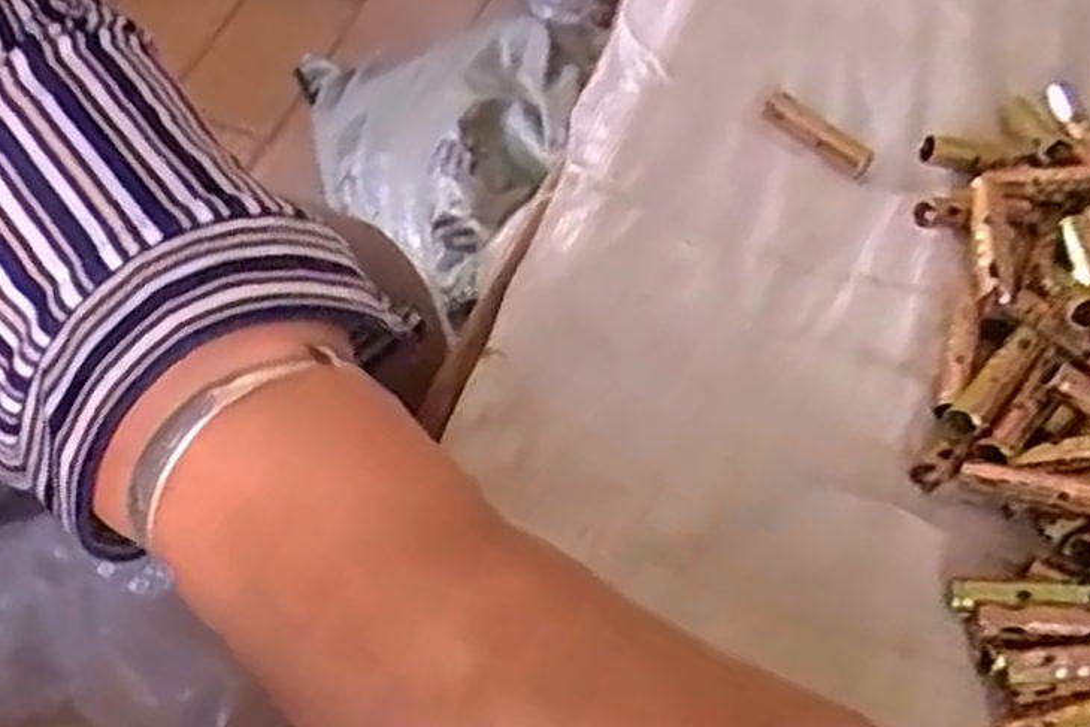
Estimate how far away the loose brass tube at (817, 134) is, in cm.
36.6
